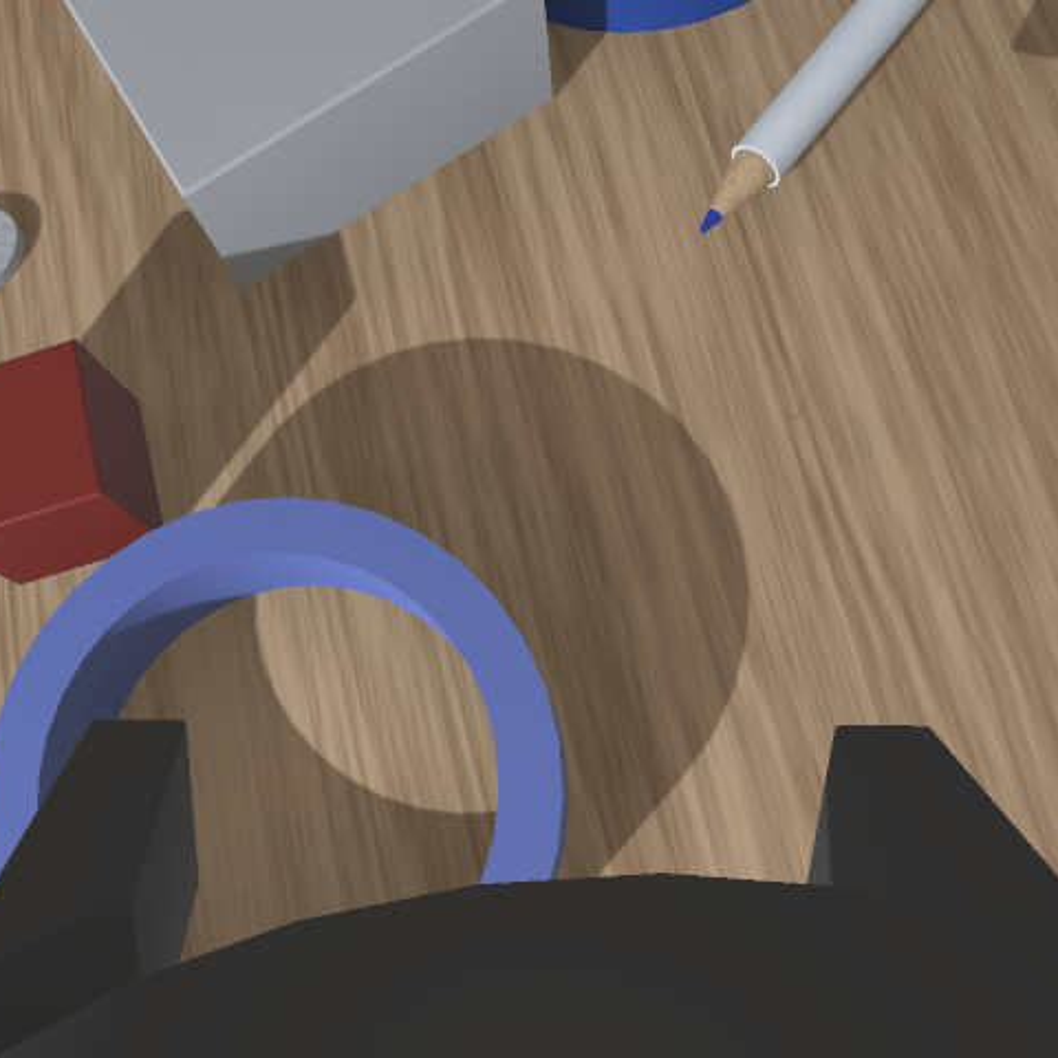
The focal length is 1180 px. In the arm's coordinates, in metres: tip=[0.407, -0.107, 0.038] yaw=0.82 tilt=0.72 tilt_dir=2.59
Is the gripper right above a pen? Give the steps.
Pen: pixel (810, 102)
Where the gripper would land if lowered straight down: (546, 830)
Gap right in the picture ~ 0.052 m
Gap up in the picture ~ 0.132 m
Picture right, in the arm's axes = (cos(yaw), sin(yaw)) = (cos(0.82), sin(0.82)) = (0.682, 0.731)
Picture up, in the arm's axes = (-sin(yaw), cos(yaw)) = (-0.731, 0.682)
Move = gap right * picture right + gap up * picture up = 0.052 * (0.682, 0.731) + 0.132 * (-0.731, 0.682) = (-0.061, 0.128) m
Goal = tip + move = (0.407, -0.107) + (-0.061, 0.128) = (0.346, 0.021) m
Length of the move = sqrt((-0.061)**2 + 0.128**2) = 0.142 m
Lined up (within 0.02 m)? 0.142 >= 0.02, so no
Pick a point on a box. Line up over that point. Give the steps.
Box: pixel (314, 102)
Where the gripper would land if lowered straight down: (546, 830)
Gap right in the picture ~ -0.037 m
Gap up in the picture ~ 0.124 m
Picture right, in the arm's axes = (cos(yaw), sin(yaw)) = (cos(0.82), sin(0.82)) = (0.682, 0.731)
Picture up, in the arm's axes = (-sin(yaw), cos(yaw)) = (-0.731, 0.682)
Move = gap right * picture right + gap up * picture up = -0.037 * (0.682, 0.731) + 0.124 * (-0.731, 0.682) = (-0.116, 0.058) m
Goal = tip + move = (0.407, -0.107) + (-0.116, 0.058) = (0.291, -0.049) m
Length of the move = sqrt((-0.116)**2 + 0.058**2) = 0.130 m
Already lined up (within 0.02 m)? 0.130 >= 0.02, so no
